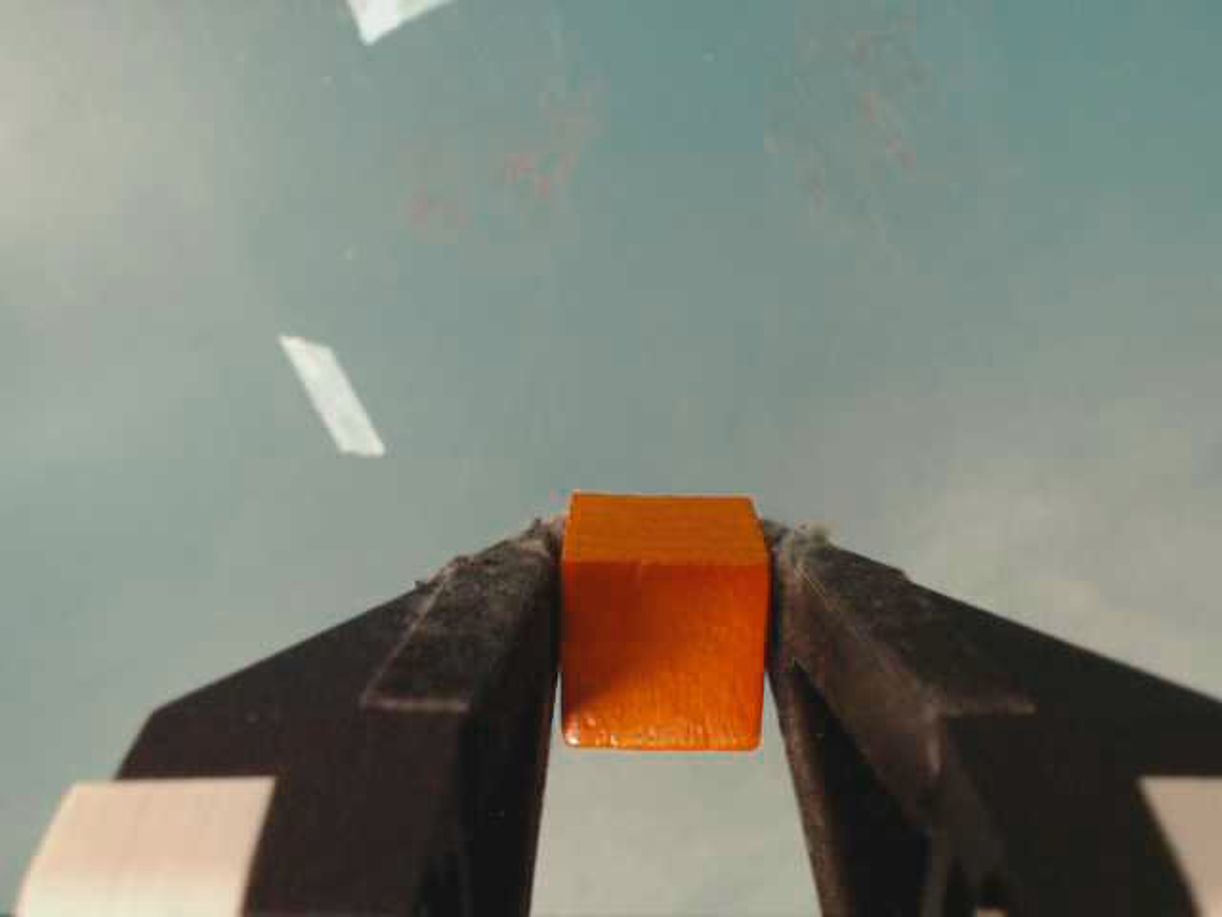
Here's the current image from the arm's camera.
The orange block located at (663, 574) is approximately 2.1 centimetres in width.
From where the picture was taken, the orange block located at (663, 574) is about 12.4 centimetres away.
